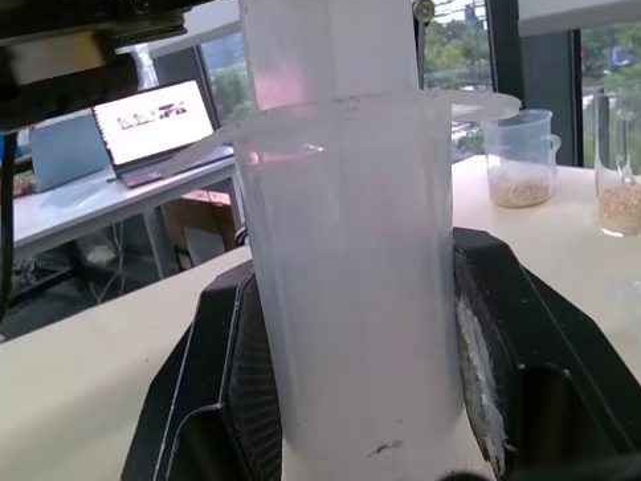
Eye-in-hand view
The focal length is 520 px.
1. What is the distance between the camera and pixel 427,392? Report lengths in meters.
Pixel 427,392 is at a depth of 0.082 metres.
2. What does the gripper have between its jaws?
A translucent white plastic tube
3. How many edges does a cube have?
A cube has 12 edges.
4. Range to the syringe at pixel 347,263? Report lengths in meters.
Seen from the camera, the syringe at pixel 347,263 lies at a depth of 0.074 metres.
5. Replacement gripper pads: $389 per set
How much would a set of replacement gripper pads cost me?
$389 per set
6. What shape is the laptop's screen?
The screen is rectangular.
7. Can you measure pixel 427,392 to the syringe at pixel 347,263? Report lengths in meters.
As the crow flies, pixel 427,392 to the syringe at pixel 347,263 is 0.026 metres.
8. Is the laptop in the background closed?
No, it's open
